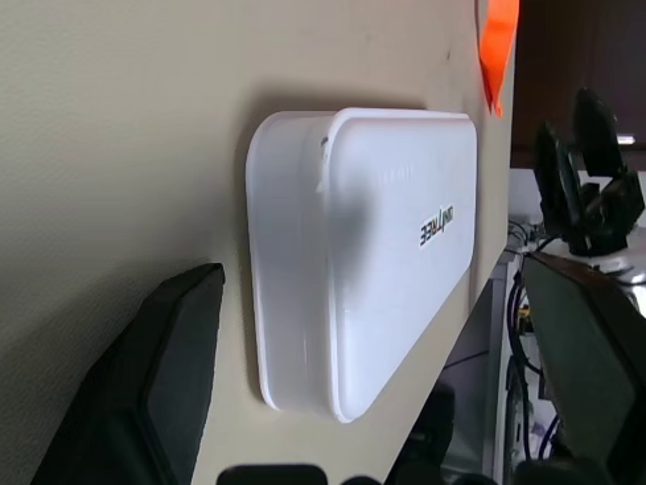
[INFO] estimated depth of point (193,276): 12 cm
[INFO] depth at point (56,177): 10 cm
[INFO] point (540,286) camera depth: 11 cm
